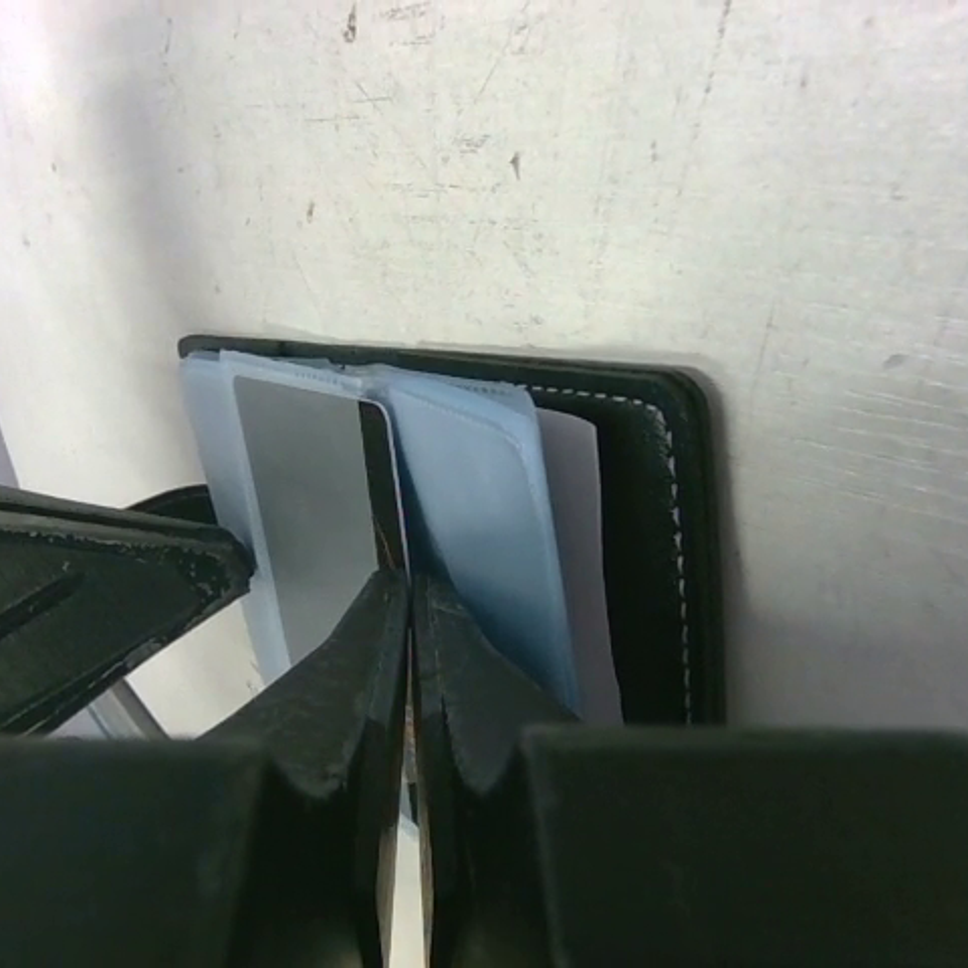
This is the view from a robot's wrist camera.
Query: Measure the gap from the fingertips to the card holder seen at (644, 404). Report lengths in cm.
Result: roughly 6.4 centimetres
